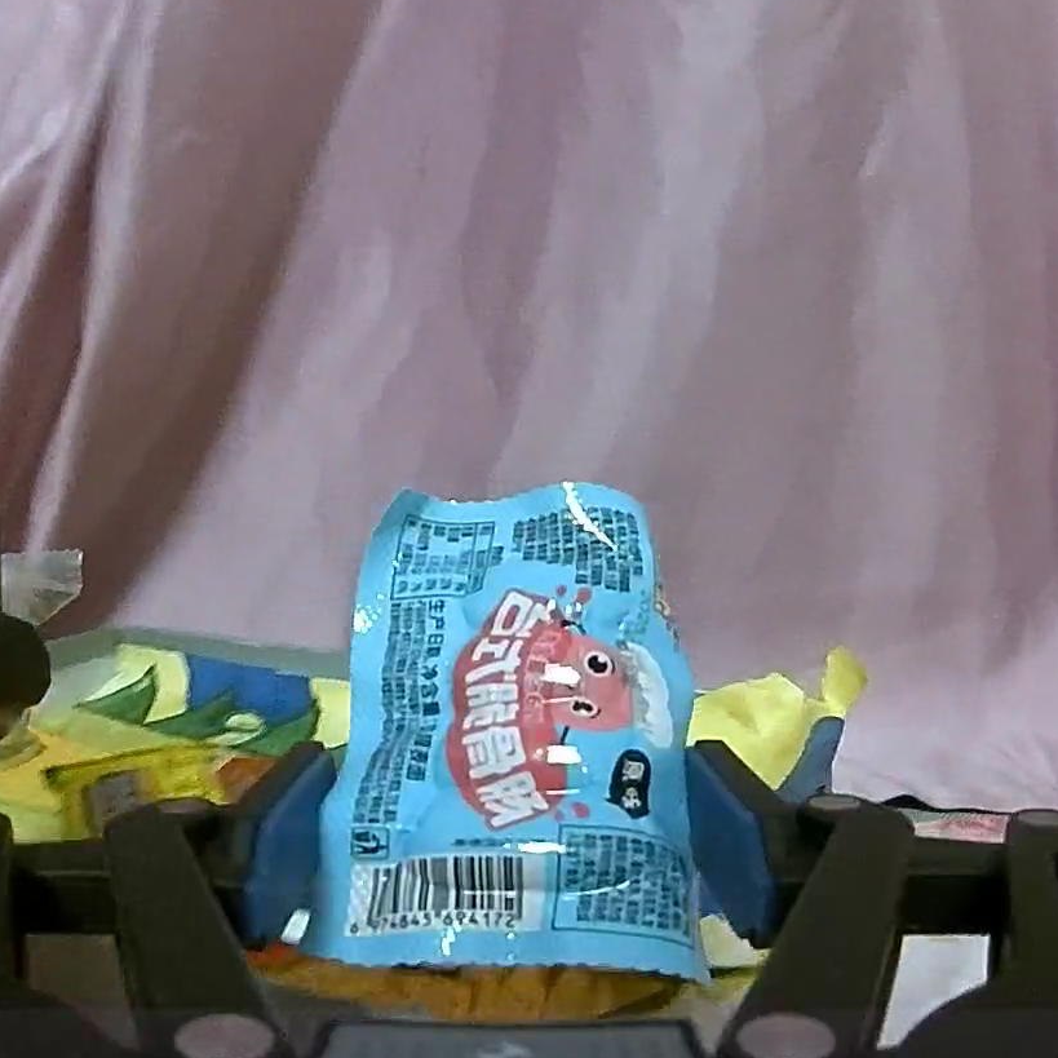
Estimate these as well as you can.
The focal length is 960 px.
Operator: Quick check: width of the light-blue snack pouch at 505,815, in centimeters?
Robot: 4.8 centimeters
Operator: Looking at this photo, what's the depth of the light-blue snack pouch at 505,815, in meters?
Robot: 0.123 meters
